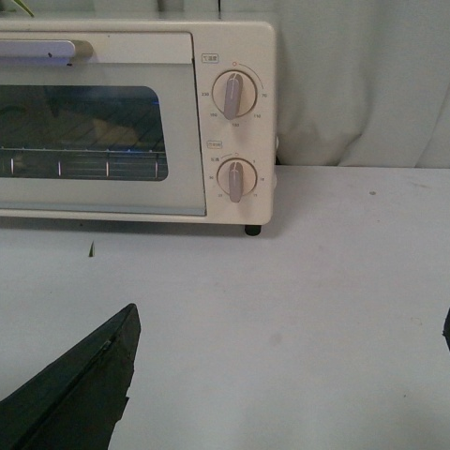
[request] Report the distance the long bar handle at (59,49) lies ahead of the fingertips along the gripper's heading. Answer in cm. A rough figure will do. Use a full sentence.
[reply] Looking down the gripper's axis, the fingertips are behind the long bar handle at (59,49) by 22 cm.
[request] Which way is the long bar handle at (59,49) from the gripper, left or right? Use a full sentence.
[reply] To center on the long bar handle at (59,49), the arm must translate left.
